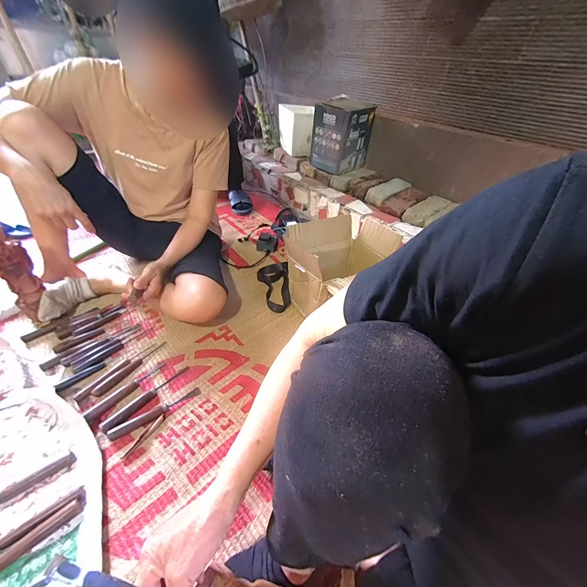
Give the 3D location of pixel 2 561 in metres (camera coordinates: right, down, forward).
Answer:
(-0.407, 0.374, 0.380)

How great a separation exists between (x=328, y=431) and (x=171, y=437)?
1.641ft

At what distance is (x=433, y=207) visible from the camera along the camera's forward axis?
3.294ft

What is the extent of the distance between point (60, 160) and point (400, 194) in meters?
1.084

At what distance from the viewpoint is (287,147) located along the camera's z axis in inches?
51.90

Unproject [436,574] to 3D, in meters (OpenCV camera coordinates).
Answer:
(0.171, 0.335, 0.323)

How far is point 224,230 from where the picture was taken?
1115mm

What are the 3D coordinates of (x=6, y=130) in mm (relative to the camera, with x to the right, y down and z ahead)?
(-596, -339, 562)

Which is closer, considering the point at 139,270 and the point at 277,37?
the point at 139,270

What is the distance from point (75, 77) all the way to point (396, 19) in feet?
3.598

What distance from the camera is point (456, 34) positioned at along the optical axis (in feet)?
2.930

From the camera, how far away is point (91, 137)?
0.693m

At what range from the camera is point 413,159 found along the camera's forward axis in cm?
109.7

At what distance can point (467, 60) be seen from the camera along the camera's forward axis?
913 mm

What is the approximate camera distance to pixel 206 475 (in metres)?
0.484

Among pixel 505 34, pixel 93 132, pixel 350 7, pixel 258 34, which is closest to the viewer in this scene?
pixel 93 132

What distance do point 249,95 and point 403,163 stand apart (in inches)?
40.72

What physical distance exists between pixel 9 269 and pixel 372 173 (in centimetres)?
129.4

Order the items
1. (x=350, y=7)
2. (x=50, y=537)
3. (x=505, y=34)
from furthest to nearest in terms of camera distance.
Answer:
1. (x=350, y=7)
2. (x=505, y=34)
3. (x=50, y=537)

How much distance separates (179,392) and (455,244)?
605mm

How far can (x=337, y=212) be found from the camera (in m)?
1.109

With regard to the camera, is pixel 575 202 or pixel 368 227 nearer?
pixel 575 202
